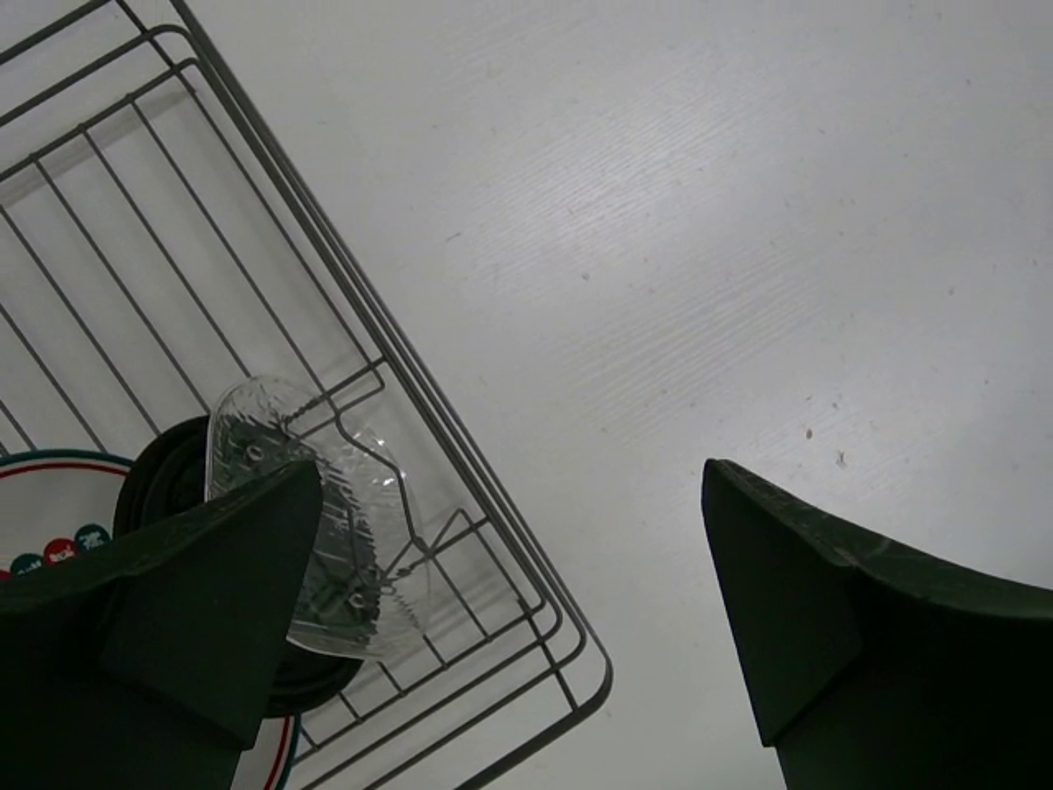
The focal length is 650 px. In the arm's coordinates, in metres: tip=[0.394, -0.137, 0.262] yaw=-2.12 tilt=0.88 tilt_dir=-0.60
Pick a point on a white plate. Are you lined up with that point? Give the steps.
White plate: pixel (56, 492)
Spot straight below the gripper: (497, 427)
Offset right in the image: about -0.205 m
Offset up in the image: about -0.025 m
Image right, in the arm's axes = (cos(yaw), sin(yaw)) = (cos(-2.12), sin(-2.12)) = (-0.522, -0.853)
Image up, in the arm's axes = (-sin(yaw), cos(yaw)) = (0.853, -0.522)
Move = offset right * image right + offset up * image up = -0.205 * (-0.522, -0.853) + (-0.025) * (0.853, -0.522) = (0.086, 0.188) m
Target = tip + move = (0.394, -0.137) + (0.086, 0.188) = (0.480, 0.051) m
Distance to move = sqrt(0.086^2 + 0.188^2) = 0.207 m
Lined up (within 0.02 m)? 0.207 >= 0.02, so no
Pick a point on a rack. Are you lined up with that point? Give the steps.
Rack: pixel (176, 267)
Spot straight below the gripper: (497, 427)
Offset right in the image: about -0.183 m
Offset up in the image: about 0.094 m
Image right, in the arm's axes = (cos(yaw), sin(yaw)) = (cos(-2.12), sin(-2.12)) = (-0.522, -0.853)
Image up, in the arm's axes = (-sin(yaw), cos(yaw)) = (0.853, -0.522)
Move = offset right * image right + offset up * image up = -0.183 * (-0.522, -0.853) + 0.094 * (0.853, -0.522) = (0.176, 0.107) m
Target = tip + move = (0.394, -0.137) + (0.176, 0.107) = (0.570, -0.030) m
Distance to move = sqrt(0.176^2 + 0.107^2) = 0.206 m
Lined up (within 0.02 m)? 0.206 >= 0.02, so no
